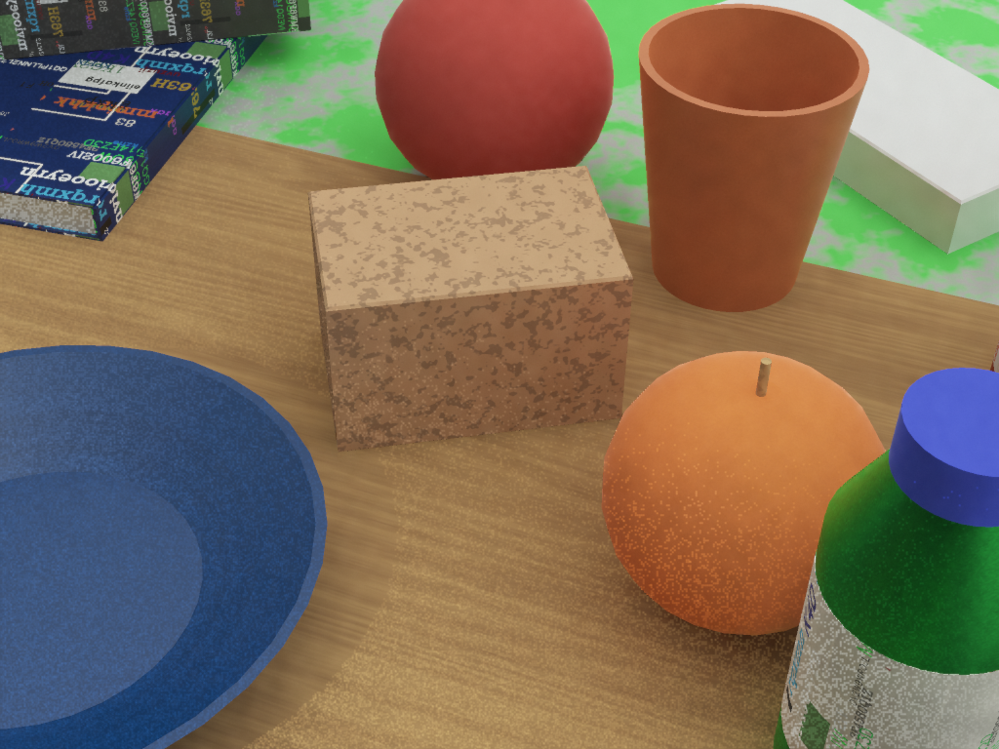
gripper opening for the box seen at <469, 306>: 9 cm.
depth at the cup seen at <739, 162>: 43 cm.
